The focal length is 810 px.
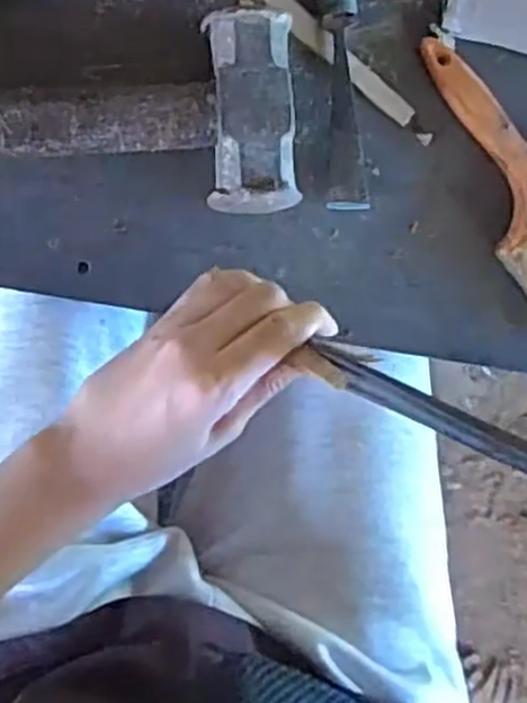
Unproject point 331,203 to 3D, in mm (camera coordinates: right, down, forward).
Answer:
(39, -87, 463)

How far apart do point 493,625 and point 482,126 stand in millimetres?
1016

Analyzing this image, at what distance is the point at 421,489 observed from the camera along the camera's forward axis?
1.651 feet

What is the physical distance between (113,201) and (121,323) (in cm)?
7.0

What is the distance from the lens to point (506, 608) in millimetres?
1335

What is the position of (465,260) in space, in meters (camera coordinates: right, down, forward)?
(0.117, -0.056, 0.485)

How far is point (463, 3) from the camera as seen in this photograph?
46.2cm

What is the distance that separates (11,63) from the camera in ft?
1.406

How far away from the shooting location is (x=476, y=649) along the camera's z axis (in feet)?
4.385

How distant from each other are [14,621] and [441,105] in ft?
1.206

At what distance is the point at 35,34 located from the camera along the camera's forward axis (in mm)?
429

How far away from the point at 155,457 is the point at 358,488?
153 mm

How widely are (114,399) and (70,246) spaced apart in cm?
11.7

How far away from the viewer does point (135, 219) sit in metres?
0.447

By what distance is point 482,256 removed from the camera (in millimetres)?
485

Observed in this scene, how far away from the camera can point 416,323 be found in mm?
486

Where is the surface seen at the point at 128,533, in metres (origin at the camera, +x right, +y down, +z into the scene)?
(-0.075, 0.093, 0.470)
